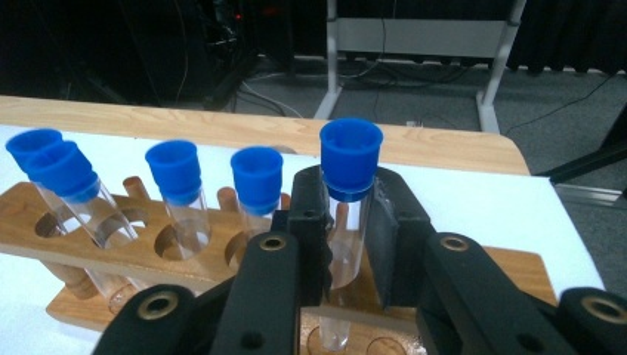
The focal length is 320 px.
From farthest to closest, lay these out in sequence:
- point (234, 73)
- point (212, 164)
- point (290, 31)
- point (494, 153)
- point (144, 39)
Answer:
point (234, 73) > point (290, 31) > point (144, 39) > point (494, 153) > point (212, 164)

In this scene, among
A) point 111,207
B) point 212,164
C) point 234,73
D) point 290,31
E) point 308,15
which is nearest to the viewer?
point 111,207

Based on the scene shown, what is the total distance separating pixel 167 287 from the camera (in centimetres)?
6.1

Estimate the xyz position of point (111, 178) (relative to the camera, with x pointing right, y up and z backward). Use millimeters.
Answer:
(-187, 0, -297)

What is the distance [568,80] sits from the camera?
1722mm

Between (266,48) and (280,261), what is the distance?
200.5 centimetres

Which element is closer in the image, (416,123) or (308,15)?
(416,123)

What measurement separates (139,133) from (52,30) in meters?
1.213

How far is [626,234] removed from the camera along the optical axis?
1.008 m

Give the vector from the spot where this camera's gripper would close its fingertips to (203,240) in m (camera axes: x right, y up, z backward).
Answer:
(-0.052, -0.016, -0.014)

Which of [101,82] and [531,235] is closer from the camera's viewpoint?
[531,235]

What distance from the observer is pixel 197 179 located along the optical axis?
0.367 ft

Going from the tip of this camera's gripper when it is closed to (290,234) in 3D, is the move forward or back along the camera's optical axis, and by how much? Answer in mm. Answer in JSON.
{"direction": "back", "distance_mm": 39}

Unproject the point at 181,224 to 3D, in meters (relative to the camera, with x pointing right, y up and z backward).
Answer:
(-0.049, -0.017, -0.121)

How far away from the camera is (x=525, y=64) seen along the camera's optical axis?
1.790m

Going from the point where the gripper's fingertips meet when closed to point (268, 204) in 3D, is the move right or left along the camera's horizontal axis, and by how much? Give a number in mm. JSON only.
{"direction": "left", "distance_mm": 21}

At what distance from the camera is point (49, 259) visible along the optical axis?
0.435ft

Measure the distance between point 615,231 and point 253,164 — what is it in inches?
53.59

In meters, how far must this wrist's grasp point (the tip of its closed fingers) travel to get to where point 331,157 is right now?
0.044

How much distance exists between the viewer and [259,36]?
195.3 cm

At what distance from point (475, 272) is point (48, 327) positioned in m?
0.242

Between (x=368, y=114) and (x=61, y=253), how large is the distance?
1520 millimetres

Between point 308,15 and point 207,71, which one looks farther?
point 308,15

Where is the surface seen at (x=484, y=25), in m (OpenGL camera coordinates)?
(0.724, 0.639, -1.339)

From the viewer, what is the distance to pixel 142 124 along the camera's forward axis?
0.408 metres

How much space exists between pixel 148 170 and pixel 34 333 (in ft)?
0.495

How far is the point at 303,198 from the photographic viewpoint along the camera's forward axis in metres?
0.084
